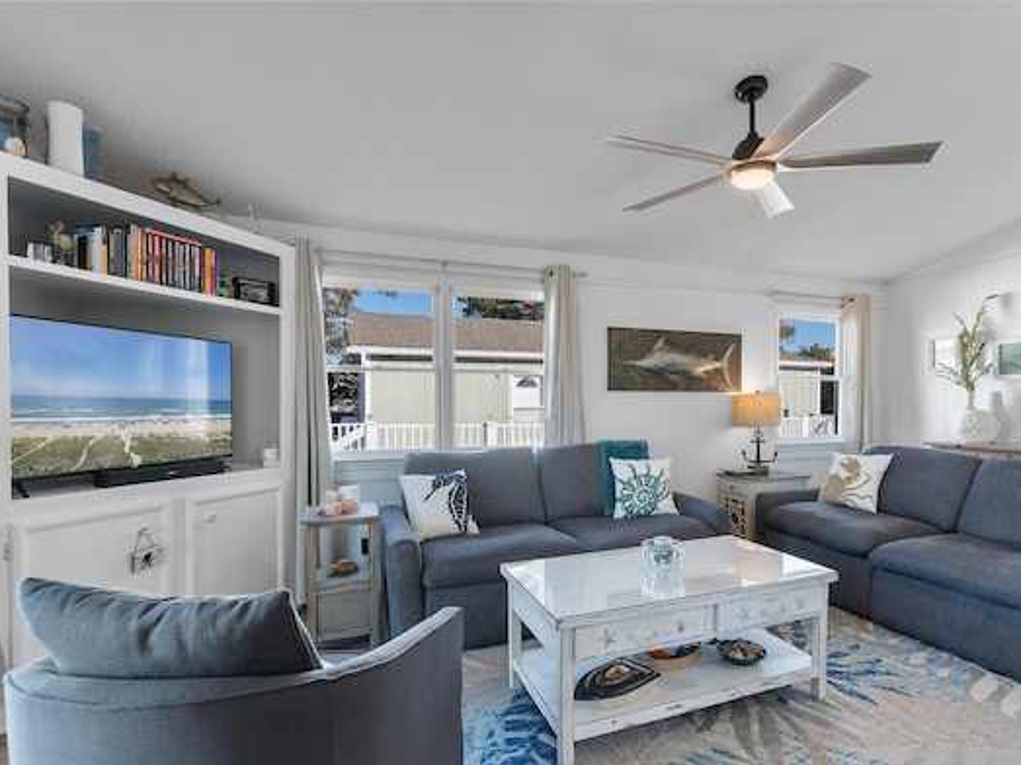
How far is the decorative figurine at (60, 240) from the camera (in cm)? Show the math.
Opposite edges: (59, 220), (63, 265)
Physical size ≈ 19.3 cm
Apparent size = √((63 − 59)² + (265 − 220)²) = 45 px
Focal length ≈ 540 px
Distance = focal length × physical size ÷ apparent size = 540 × 19.3 ÷ 45 = 231.6 cm
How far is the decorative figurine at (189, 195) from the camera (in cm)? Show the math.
Opposite edges: (150, 180), (220, 208)
Physical size ≈ 37.6 cm
Apparent size = √((220 − 150)² + (208 − 180)²) = 75 px
Distance = focal length × physical size ÷ apparent size = 540 × 37.6 ÷ 75 = 270.7 cm
